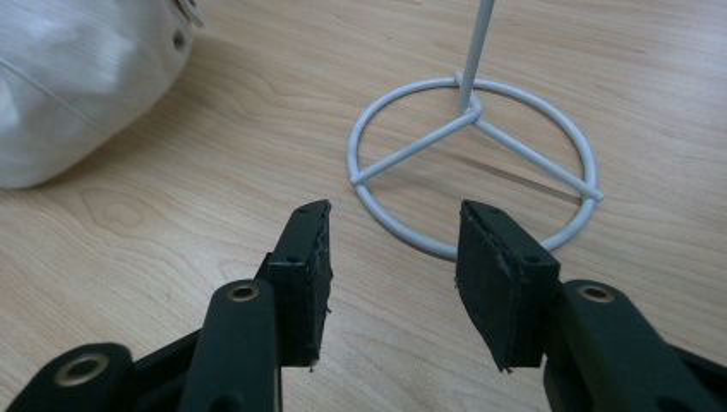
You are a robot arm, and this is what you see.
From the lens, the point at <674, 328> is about 0.151m away.
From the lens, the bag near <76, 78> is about 0.171m away.
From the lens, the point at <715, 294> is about 0.160m away.
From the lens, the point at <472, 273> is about 0.093m away.
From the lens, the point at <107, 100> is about 0.181m away.
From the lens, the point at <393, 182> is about 0.200m away.
